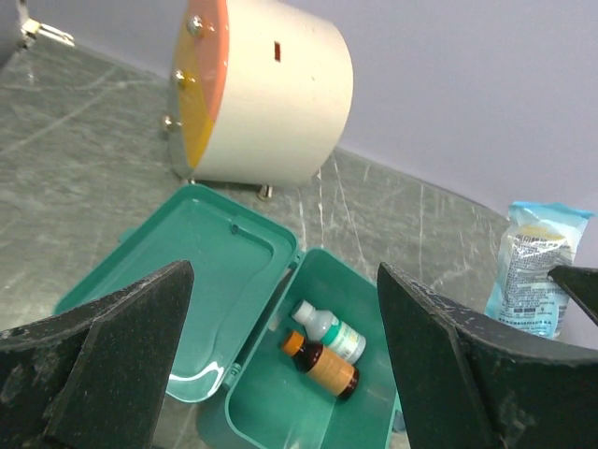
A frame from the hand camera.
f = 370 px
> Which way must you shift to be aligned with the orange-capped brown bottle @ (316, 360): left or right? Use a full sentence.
Aligning the TCP with the orange-capped brown bottle @ (316, 360) requires a shift to the right.
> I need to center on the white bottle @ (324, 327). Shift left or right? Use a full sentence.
Aligning the TCP with the white bottle @ (324, 327) requires a shift to the right.
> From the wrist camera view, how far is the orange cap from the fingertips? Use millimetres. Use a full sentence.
Distance from the claw tips to the orange cap is estimated at 318 mm.
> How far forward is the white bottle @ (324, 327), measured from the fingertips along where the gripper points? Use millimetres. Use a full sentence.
The forward distance from the fingertips along the gripper's pointing direction to the white bottle @ (324, 327) is 122 mm.
